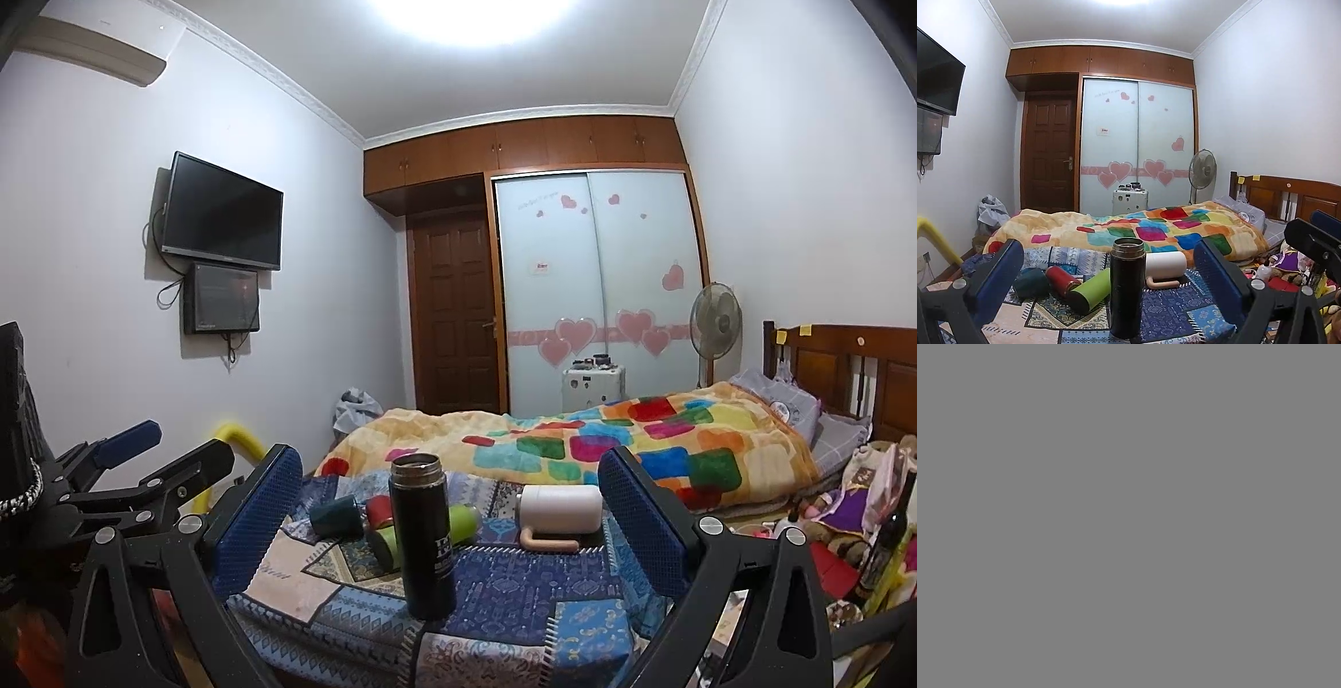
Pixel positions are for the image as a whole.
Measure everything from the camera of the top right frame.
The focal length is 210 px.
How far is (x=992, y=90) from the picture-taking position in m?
1.834

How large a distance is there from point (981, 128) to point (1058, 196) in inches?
61.10

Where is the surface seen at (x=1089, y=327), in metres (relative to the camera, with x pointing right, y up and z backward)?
(-0.075, -0.327, -0.335)

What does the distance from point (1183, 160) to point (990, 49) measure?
8.975 feet

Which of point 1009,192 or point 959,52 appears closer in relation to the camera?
point 959,52

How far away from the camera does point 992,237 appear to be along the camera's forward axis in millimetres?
812

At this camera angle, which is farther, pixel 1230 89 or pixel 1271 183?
pixel 1230 89

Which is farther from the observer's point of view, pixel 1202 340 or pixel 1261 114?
pixel 1261 114

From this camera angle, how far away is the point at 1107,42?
2.335m

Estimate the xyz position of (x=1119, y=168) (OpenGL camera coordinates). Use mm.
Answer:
(-113, 45, -2496)

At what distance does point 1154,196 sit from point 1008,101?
2.376 meters

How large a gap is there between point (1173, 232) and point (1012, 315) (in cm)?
96.0

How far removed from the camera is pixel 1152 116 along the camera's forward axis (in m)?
2.548

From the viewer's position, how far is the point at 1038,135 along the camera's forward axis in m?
2.852

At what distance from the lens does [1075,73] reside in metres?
2.349

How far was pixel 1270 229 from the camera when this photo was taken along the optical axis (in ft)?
3.737

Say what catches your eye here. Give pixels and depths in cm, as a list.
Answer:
- red cup [1062,277]: 45.7 cm
- black flask [1126,287]: 30.9 cm
- green cup [1091,289]: 40.9 cm
- patchwork cloth [1176,310]: 40.3 cm
- colourful quilt [1159,230]: 113.2 cm
- handle [1163,285]: 51.1 cm

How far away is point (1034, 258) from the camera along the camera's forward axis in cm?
71.1
